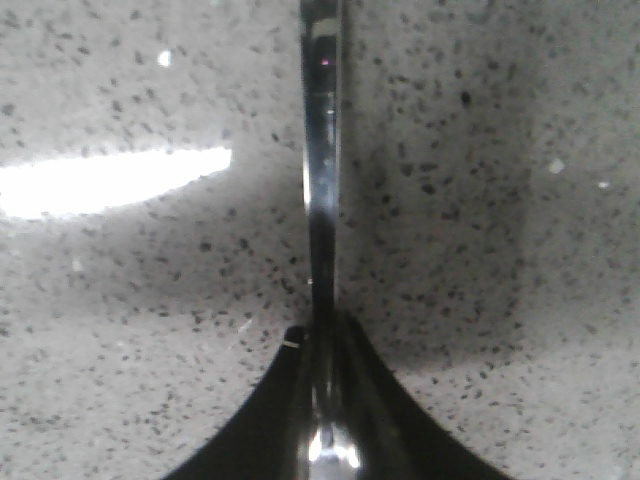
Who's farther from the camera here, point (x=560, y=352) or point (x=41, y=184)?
Point (x=560, y=352).
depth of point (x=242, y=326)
12.3 cm.
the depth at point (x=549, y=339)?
12.9 cm.
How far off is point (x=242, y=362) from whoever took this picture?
12.7 cm.
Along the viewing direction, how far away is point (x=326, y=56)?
9.9 cm.
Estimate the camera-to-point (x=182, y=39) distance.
9.8 cm.
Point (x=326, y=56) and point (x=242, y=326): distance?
6.7 cm.
